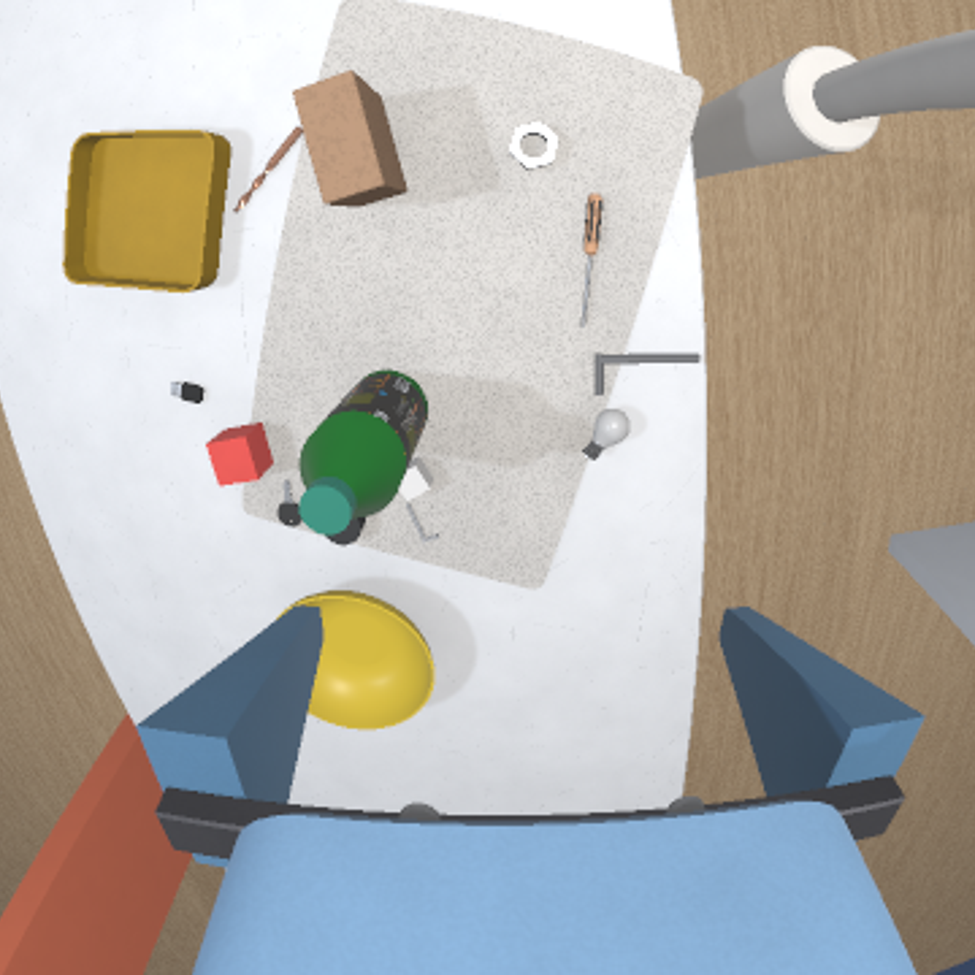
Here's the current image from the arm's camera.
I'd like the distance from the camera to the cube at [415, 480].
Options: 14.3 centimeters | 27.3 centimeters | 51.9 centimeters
51.9 centimeters

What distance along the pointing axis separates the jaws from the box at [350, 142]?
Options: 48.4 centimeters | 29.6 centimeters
29.6 centimeters

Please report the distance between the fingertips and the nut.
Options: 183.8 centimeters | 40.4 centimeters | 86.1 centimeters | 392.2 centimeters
40.4 centimeters

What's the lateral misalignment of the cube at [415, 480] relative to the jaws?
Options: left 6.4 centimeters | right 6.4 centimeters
left 6.4 centimeters

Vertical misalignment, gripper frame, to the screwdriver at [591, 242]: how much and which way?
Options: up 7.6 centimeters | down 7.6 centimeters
up 7.6 centimeters

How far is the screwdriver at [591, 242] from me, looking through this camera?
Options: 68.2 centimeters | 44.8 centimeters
44.8 centimeters

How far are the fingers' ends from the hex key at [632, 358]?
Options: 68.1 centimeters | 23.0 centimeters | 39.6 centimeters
39.6 centimeters

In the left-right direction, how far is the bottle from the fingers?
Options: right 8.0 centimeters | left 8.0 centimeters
left 8.0 centimeters

